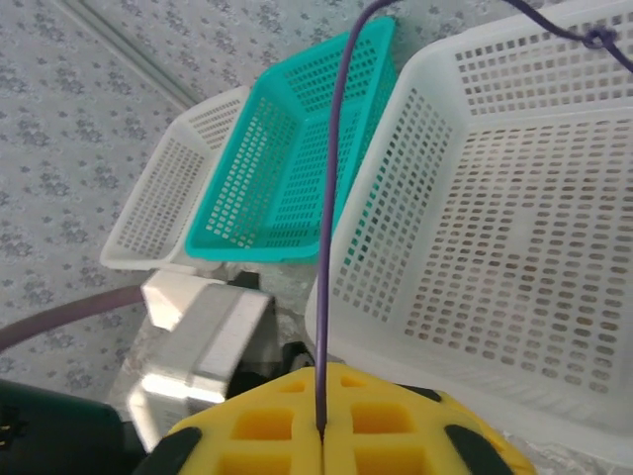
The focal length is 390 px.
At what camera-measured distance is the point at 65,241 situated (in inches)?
26.45

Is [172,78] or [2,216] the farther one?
[172,78]

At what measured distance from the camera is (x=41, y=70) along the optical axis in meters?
0.64

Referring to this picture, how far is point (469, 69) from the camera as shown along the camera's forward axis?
0.39m

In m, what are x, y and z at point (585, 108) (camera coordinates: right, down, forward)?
(0.265, -0.129, 0.380)

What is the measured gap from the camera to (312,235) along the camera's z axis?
1.786 ft

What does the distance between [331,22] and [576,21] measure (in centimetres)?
33.0

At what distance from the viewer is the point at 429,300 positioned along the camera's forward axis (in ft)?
1.29

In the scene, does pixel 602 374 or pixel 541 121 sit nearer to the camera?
pixel 602 374

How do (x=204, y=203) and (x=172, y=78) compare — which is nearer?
(x=204, y=203)

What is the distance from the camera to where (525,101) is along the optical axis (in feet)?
1.29

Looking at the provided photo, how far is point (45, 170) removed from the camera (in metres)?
0.65

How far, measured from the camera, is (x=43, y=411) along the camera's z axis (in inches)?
5.56

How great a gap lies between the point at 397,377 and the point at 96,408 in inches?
8.35

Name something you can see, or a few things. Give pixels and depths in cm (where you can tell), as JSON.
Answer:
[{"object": "small knot", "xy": [593, 39], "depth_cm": 33.6}, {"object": "purple cable", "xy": [329, 199]}, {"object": "basket", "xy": [515, 247], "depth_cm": 36.5}]

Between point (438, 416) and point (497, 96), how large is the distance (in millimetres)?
413

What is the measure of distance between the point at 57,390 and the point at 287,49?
0.70 metres

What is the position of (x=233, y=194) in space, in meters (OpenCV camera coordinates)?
(-0.128, -0.066, 0.589)
